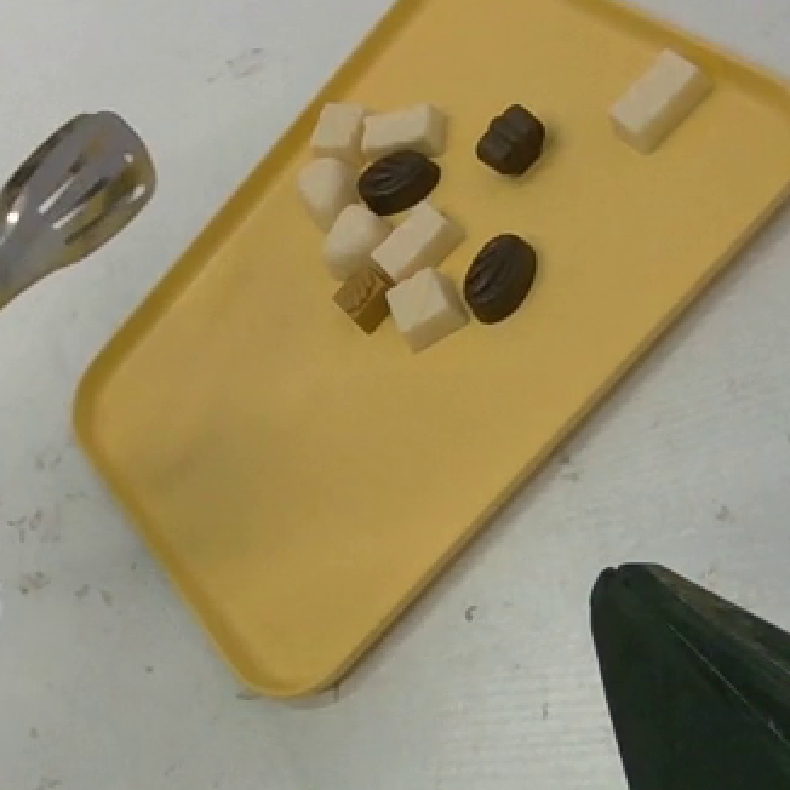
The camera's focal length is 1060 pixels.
Input: If this photo were printed on thin paper, held up to a light and viewed from the back, on which side would the cream cube at (674, 86) be: right or left?
Output: Left
Input: To fix the centring error on the cream cube at (674, 86), should the camera be rotated left or right?
Output: Right
